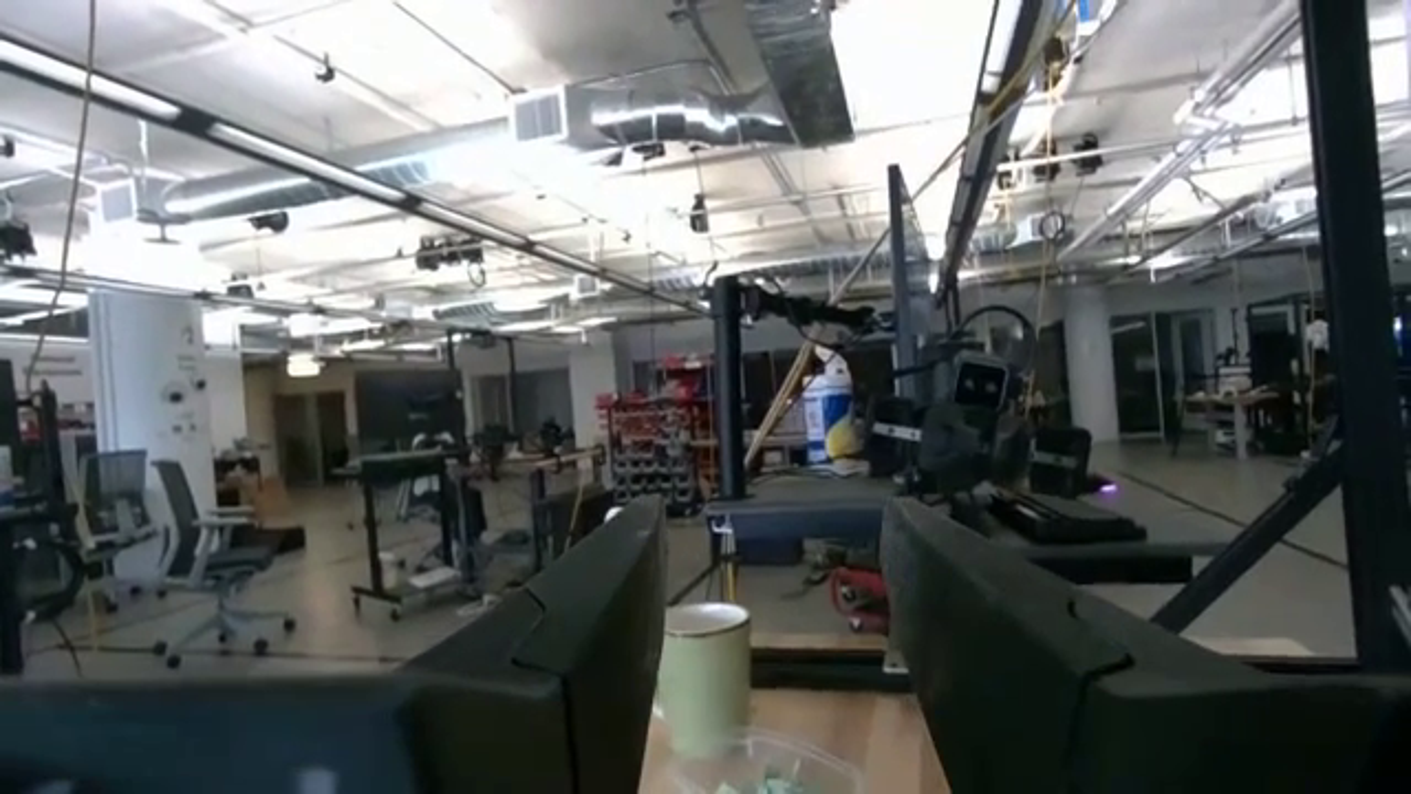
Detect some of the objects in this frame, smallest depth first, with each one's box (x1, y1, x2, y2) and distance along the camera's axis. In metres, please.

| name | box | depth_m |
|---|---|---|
| light green mug | [655, 604, 752, 759] | 0.671 |
| black standing desk | [679, 474, 1224, 598] | 1.333 |
| black standing desk | [0, 503, 75, 675] | 2.951 |
| black office chair | [75, 450, 165, 611] | 3.971 |
| black office chair | [152, 461, 295, 668] | 4.085 |
| black standing desk | [346, 450, 461, 620] | 4.285 |
| black office chair | [456, 481, 536, 591] | 4.670 |

